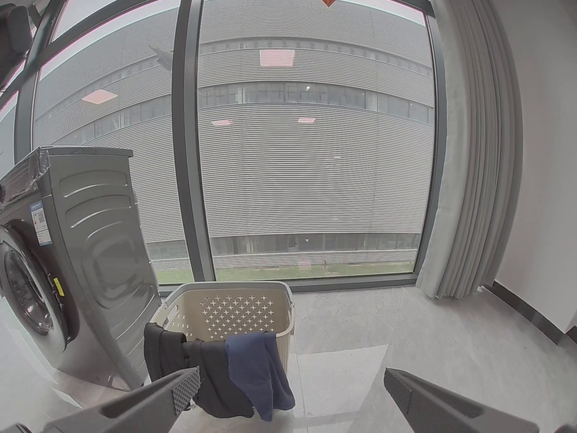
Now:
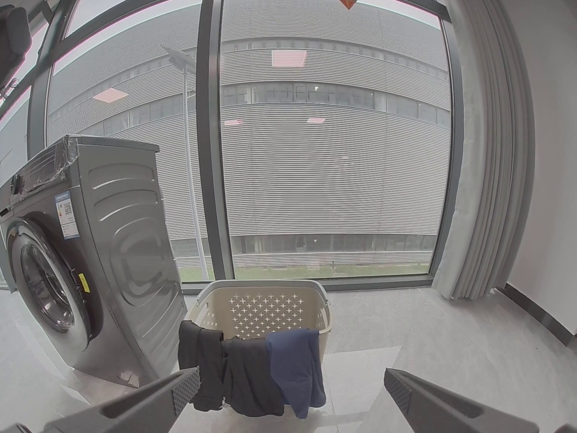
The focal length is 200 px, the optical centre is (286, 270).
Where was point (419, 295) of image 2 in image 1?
[402, 294]
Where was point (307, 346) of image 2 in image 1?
[264, 348]
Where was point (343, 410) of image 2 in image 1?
[316, 412]
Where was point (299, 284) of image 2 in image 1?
[268, 286]
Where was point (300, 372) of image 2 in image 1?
[258, 375]
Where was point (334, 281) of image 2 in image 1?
[321, 281]
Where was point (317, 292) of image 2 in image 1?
[284, 293]
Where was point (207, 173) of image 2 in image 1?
[183, 175]
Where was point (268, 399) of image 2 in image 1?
[235, 400]
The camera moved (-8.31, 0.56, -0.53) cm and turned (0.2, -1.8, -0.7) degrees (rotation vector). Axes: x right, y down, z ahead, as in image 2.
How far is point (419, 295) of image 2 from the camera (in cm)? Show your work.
Same point in image 1: (402, 294)
Lens distortion: too large to triangulate
Depth ~ 117.6 cm
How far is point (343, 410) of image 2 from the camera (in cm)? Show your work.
Same point in image 1: (316, 412)
Lens distortion: too large to triangulate
Depth ~ 56.8 cm
